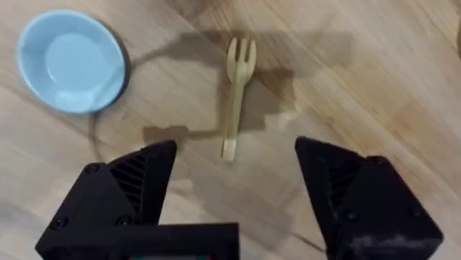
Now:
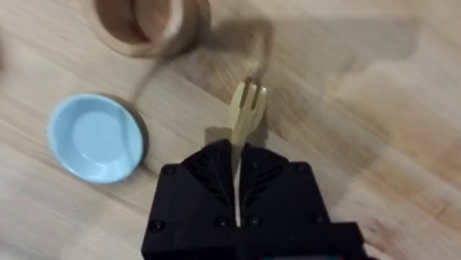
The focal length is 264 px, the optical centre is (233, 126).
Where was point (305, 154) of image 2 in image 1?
[282, 103]
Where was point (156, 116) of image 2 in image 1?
[141, 48]
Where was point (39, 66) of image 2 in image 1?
out of view
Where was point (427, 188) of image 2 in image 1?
[382, 144]
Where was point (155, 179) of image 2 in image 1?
[132, 116]
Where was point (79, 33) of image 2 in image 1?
out of view
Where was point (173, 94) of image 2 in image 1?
[162, 26]
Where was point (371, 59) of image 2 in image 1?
[348, 17]
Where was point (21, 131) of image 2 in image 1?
out of view
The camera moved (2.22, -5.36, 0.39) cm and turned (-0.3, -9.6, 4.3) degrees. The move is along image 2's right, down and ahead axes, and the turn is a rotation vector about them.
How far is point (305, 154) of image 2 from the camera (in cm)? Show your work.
Same point in image 1: (282, 103)
Lens distortion: small
Without the rotation = (282, 103) rotated by (0.3, 9.6, -4.3) degrees = (328, 95)
Parallax in y = 95 - 154 = -59 px
Pixels from centre = 95 - 126 = -31 px
Depth = (focal length · move down - pixels from centre · move ahead) / parallax = (264 · (-5.36) - (-31) · 0.39) / (-59) = (-1415.04 - (-12.09)) / (-59) = -1402.95 / (-59) = 23.8 cm
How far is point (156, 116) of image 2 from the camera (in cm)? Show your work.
Same point in image 1: (141, 48)
Lens distortion: small
Without the rotation = (141, 48) rotated by (0.3, 9.6, -4.3) degrees = (183, 55)
Parallax in y = 55 - 116 = -61 px
Pixels from centre = 55 - 126 = -71 px
Depth = (focal length · move down - pixels from centre · move ahead) / parallax = (264 · (-5.36) - (-71) · 0.39) / (-61) = (-1415.04 - (-27.69)) / (-61) = -1387.35 / (-61) = 22.7 cm
